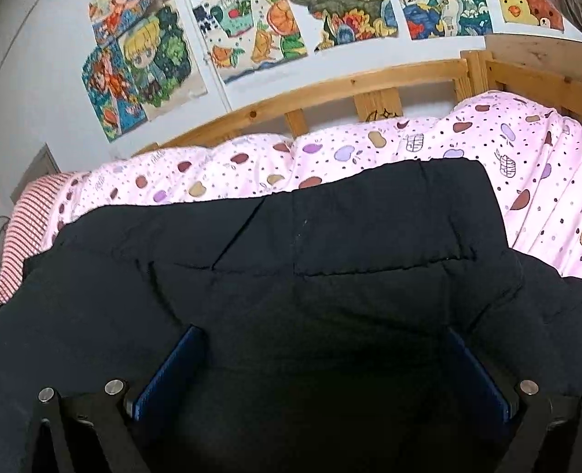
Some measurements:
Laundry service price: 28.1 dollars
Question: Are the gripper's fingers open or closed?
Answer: open, spread wide apart

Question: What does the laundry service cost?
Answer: 28.1 dollars

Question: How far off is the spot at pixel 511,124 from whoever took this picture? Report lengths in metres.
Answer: around 0.165 m

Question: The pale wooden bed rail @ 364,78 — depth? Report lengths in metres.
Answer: around 0.603 m

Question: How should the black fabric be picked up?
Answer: pinch a fold and lift gently

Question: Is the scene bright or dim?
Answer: bright

